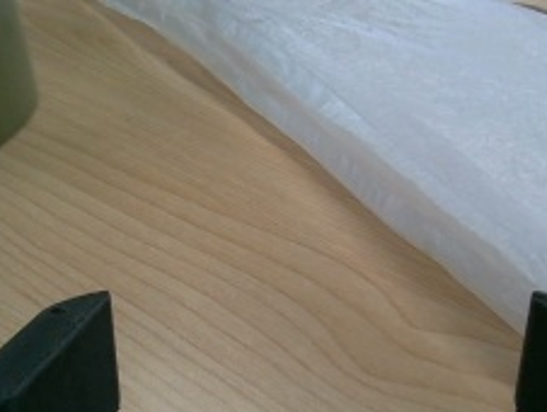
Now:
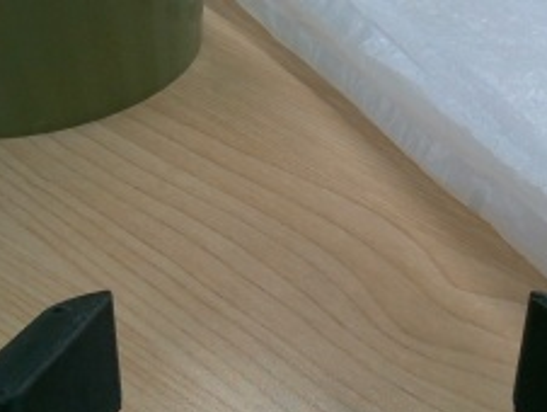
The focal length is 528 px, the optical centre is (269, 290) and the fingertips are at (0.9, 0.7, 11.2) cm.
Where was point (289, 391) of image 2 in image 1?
out of view
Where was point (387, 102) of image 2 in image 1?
[346, 160]
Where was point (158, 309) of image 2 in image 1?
[141, 362]
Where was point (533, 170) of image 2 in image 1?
[473, 215]
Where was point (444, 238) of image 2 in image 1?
[401, 282]
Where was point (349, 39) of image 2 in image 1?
[310, 104]
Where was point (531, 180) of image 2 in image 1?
[470, 225]
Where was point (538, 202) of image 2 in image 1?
[479, 244]
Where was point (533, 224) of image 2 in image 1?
[477, 264]
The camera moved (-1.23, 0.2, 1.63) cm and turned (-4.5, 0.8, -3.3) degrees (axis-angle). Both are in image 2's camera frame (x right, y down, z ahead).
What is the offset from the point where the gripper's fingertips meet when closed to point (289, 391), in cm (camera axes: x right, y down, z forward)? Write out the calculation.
Match in image 1: out of view, so can't triangulate
Depth by eye: about 13.6 cm
Right of the camera = (x - centre x) * depth / focal length = (289 - 269) * 13.6 / 528 = 0.5 cm
Down from the camera = (y - centre y) * depth / focal length = (391 - 290) * 13.6 / 528 = 2.6 cm
Offset = (right, down, depth) - fingertips = (0.5, 2.6, 13.6) - (0.9, 0.7, 11.2) = (-0.4, 1.9, 2.4) cm
Between the fingers? no
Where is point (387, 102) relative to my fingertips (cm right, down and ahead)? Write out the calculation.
Match in image 1: (346, 160)
Lens distortion: small
With the camera's turn undone = (346, 160) rotated by (4.5, -0.8, 3.3) degrees = (349, 120)
Shift in x = 349 - 387 = -38 px
Pixels from centre = 349 - 269 = 80 px
Depth = (focal length * move right - pixels from centre * move ahead) / shift = (528 * (-1.23) - 80 * 1.63) / (-38) = (-649.44 - 130.4) / (-38) = -779.84 / (-38) = 20.5 cm
Right of the camera = (x - centre x) * depth / focal length = (387 - 269) * 20.5 / 528 = 4.6 cm
Down from the camera = (y - centre y) * depth / focal length = (102 - 290) * 20.5 / 528 = -7.3 cm
Offset = (right, down, depth) - fingertips = (4.6, -7.3, 20.5) - (0.9, 0.7, 11.2) = (3.7, -8.0, 9.3) cm
Between the fingers? no
